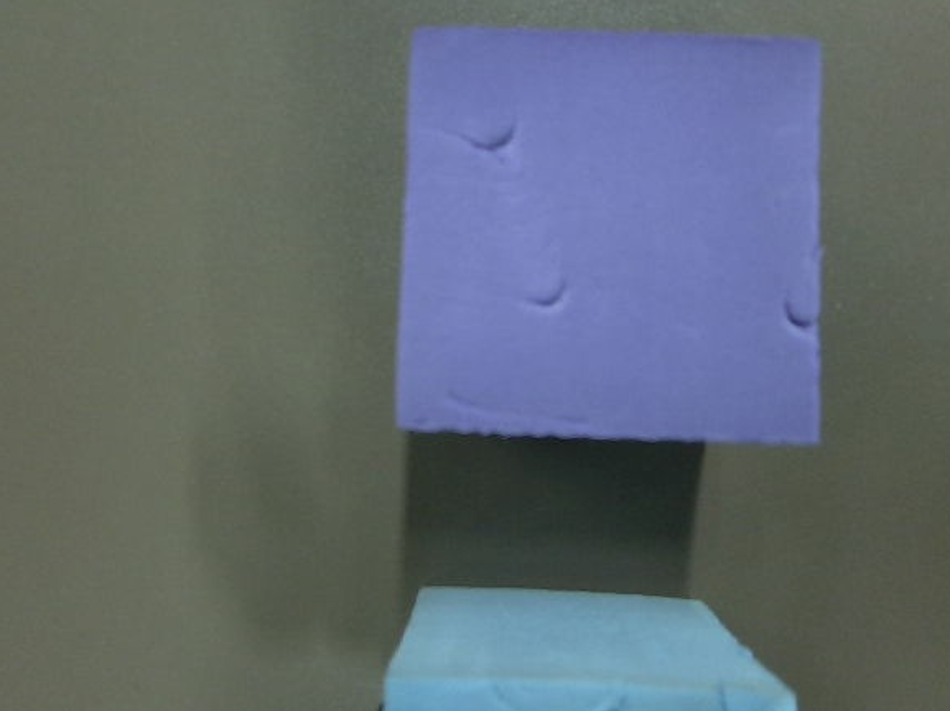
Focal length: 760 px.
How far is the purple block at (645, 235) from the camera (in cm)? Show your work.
True size ≈ 6.0 cm
Opposite edges: (405, 229), (818, 241)
Size in pixels = √((818 − 405)² + (241 − 229)²) = 413 px
Distance from the camera = focal length × true size ÷ size in pixels = 760 × 6.0 ÷ 413 = 11.0 cm
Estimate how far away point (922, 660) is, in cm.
16.5
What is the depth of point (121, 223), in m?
0.171
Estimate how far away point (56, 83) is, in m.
0.173
